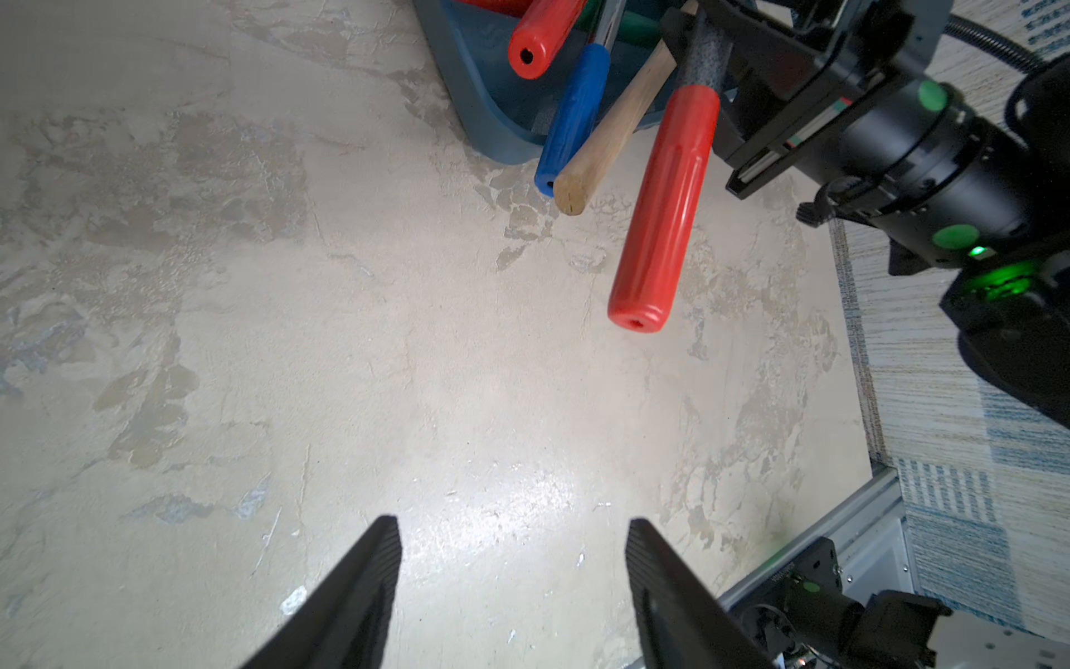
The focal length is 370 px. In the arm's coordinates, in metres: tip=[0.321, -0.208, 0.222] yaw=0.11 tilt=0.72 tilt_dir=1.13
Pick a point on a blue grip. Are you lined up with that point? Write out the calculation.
Blue grip: pixel (577, 110)
Going straight down, the gripper lands at: (403, 433)
Offset right in the image ~ 0.097 m
Offset up in the image ~ 0.211 m
Image right, in the arm's axes = (cos(yaw), sin(yaw)) = (cos(0.11), sin(0.11)) = (0.994, 0.110)
Image up, in the arm's axes = (-sin(yaw), cos(yaw)) = (-0.110, 0.994)
Move = offset right * image right + offset up * image up = 0.097 * (0.994, 0.110) + 0.211 * (-0.110, 0.994) = (0.073, 0.220) m
Goal = tip + move = (0.321, -0.208) + (0.073, 0.220) = (0.394, 0.012) m
Length of the move = sqrt(0.073**2 + 0.220**2) = 0.232 m
Lined up (within 0.02 m)? 0.232 >= 0.02, so no
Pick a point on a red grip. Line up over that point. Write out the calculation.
Red grip: pixel (548, 22)
Going straight down, the gripper lands at: (403, 433)
Offset right in the image ~ 0.052 m
Offset up in the image ~ 0.221 m
Image right, in the arm's axes = (cos(yaw), sin(yaw)) = (cos(0.11), sin(0.11)) = (0.994, 0.110)
Image up, in the arm's axes = (-sin(yaw), cos(yaw)) = (-0.110, 0.994)
Move = offset right * image right + offset up * image up = 0.052 * (0.994, 0.110) + 0.221 * (-0.110, 0.994) = (0.027, 0.225) m
Goal = tip + move = (0.321, -0.208) + (0.027, 0.225) = (0.348, 0.017) m
Length of the move = sqrt(0.027**2 + 0.225**2) = 0.227 m
Lined up before moving (within 0.02 m)? 0.227 >= 0.02, so no
